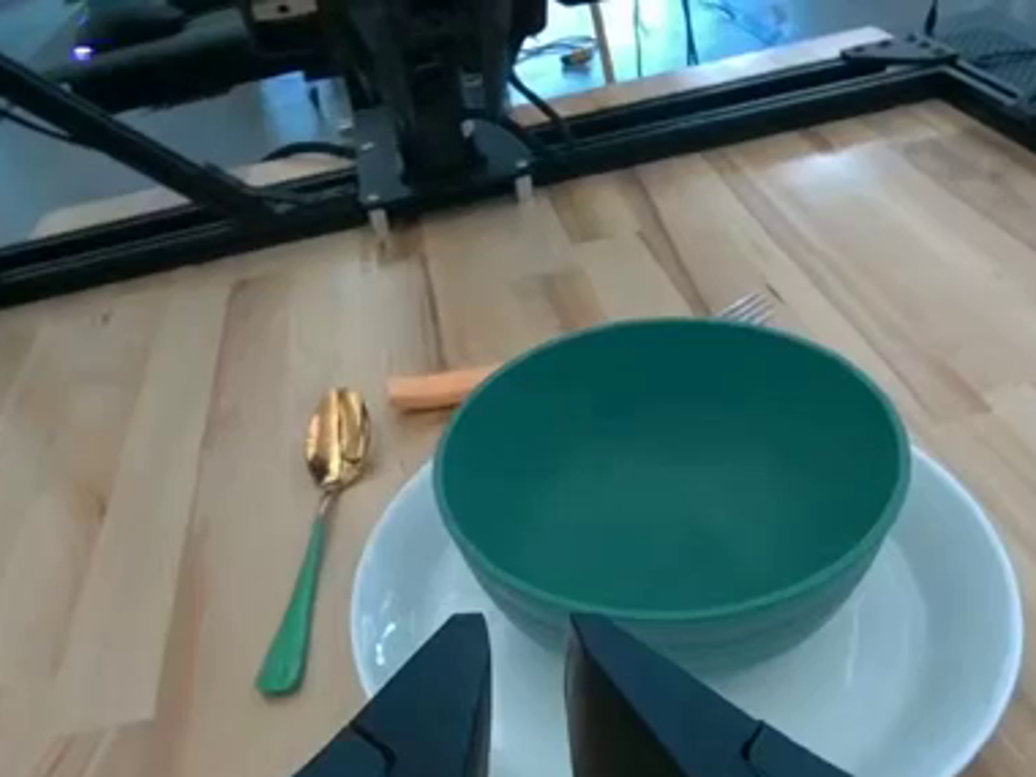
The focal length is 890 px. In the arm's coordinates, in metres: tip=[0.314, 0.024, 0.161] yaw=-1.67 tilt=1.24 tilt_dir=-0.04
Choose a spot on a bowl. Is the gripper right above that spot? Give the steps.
Bowl: at (674, 453)
Going straight down, the gripper lands: below the image
Offset right in the image ≈ 0.052 m
Offset up in the image ≈ 0.209 m
Image right, in the arm's axes = (cos(yaw), sin(yaw)) = (cos(-1.67), sin(-1.67)) = (-0.099, -0.995)
Image up, in the arm's axes = (-sin(yaw), cos(yaw)) = (0.995, -0.099)
Move = offset right * image right + offset up * image up = 0.052 * (-0.099, -0.995) + 0.209 * (0.995, -0.099) = (0.203, -0.072) m
Goal = tip + move = (0.314, 0.024) + (0.203, -0.072) = (0.517, -0.048) m
Length of the move = sqrt(0.203^2 + (-0.072)^2) = 0.215 m
Lined up (within 0.02 m)? 0.215 >= 0.02, so no
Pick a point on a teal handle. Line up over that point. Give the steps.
Teal handle: at (282, 669)
Going straight down, the gripper lands: below the image
Offset right in the image ≈ -0.111 m
Offset up in the image ≈ 0.149 m
Image right, in the arm's axes = (cos(yaw), sin(yaw)) = (cos(-1.67), sin(-1.67)) = (-0.099, -0.995)
Image up, in the arm's axes = (-sin(yaw), cos(yaw)) = (0.995, -0.099)
Move = offset right * image right + offset up * image up = -0.111 * (-0.099, -0.995) + 0.149 * (0.995, -0.099) = (0.159, 0.096) m
Goal = tip + move = (0.314, 0.024) + (0.159, 0.096) = (0.473, 0.120) m
Length of the move = sqrt(0.159^2 + 0.096^2) = 0.186 m
Lined up to begin with (within 0.02 m)? 0.186 >= 0.02, so no
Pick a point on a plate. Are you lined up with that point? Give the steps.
Plate: at (887, 693)
Going straight down, the gripper lands: below the image
Offset right in the image ≈ 0.100 m
Offset up in the image ≈ 0.105 m
Image right, in the arm's axes = (cos(yaw), sin(yaw)) = (cos(-1.67), sin(-1.67)) = (-0.099, -0.995)
Image up, in the arm's axes = (-sin(yaw), cos(yaw)) = (0.995, -0.099)
Move = offset right * image right + offset up * image up = 0.100 * (-0.099, -0.995) + 0.105 * (0.995, -0.099) = (0.095, -0.110) m
Goal = tip + move = (0.314, 0.024) + (0.095, -0.110) = (0.409, -0.086) m
Length of the move = sqrt(0.095^2 + (-0.110)^2) = 0.145 m
Lined up (within 0.02 m)? 0.145 >= 0.02, so no
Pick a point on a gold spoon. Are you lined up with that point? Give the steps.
Gold spoon: at (336, 445)
Going straight down, the gripper lands: below the image
Offset right in the image ≈ -0.098 m
Offset up in the image ≈ 0.273 m
Image right, in the arm's axes = (cos(yaw), sin(yaw)) = (cos(-1.67), sin(-1.67)) = (-0.099, -0.995)
Image up, in the arm's axes = (-sin(yaw), cos(yaw)) = (0.995, -0.099)
Move = offset right * image right + offset up * image up = -0.098 * (-0.099, -0.995) + 0.273 * (0.995, -0.099) = (0.281, 0.070) m
Goal = tip + move = (0.314, 0.024) + (0.281, 0.070) = (0.595, 0.094) m
Length of the move = sqrt(0.281^2 + 0.070^2) = 0.290 m
Lined up (within 0.02 m)? 0.290 >= 0.02, so no
